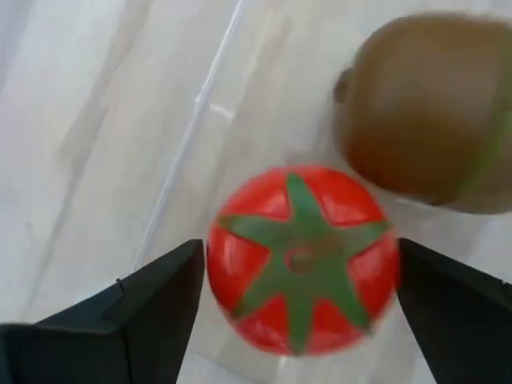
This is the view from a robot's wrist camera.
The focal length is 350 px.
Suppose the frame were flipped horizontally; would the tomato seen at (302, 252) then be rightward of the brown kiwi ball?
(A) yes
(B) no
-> A
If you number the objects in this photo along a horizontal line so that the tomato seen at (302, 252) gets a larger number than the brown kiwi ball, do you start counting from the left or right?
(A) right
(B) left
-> A
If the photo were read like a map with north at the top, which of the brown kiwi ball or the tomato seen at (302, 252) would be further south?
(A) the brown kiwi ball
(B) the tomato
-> B
